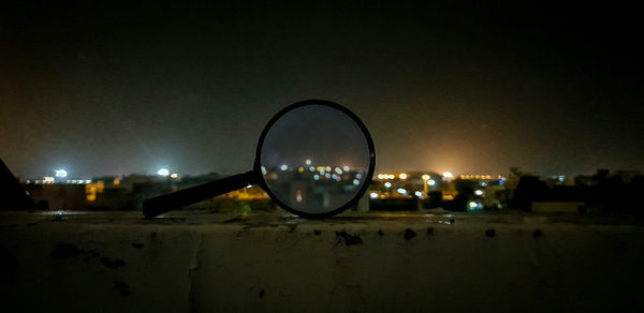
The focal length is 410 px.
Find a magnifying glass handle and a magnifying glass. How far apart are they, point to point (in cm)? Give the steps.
Magnifying glass handle: pixel (195, 194), depth ~ 28.9 cm
Magnifying glass: pixel (297, 164), depth ~ 33.4 cm
Offset across the image ~ 7.1 cm
Depth offset = 33.4 - 28.9 = 4.5 cm
Straight-line distance = sqrt(offset across the image**2 + depth offset**2) = sqrt(7.1**2 + 4.5**2) = 8.4 cm
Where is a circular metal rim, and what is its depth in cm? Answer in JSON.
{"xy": [348, 114], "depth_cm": 29.0}
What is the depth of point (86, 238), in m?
0.259
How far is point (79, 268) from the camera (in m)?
0.253
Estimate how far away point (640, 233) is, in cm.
24.7
